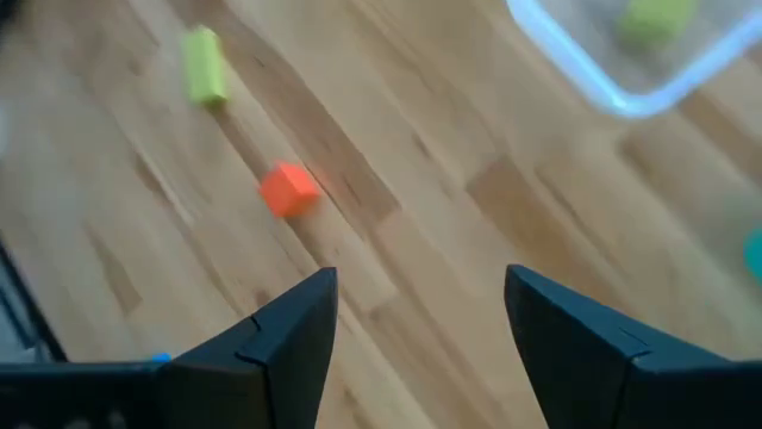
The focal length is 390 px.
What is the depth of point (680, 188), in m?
0.24
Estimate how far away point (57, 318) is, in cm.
42.7
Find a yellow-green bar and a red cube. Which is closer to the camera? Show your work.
Yellow-green bar: at (205, 63), depth ≈ 33.4 cm
Red cube: at (289, 188), depth ≈ 29.6 cm
Depths: 29.6 < 33.4
Closer: red cube
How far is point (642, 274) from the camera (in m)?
0.25
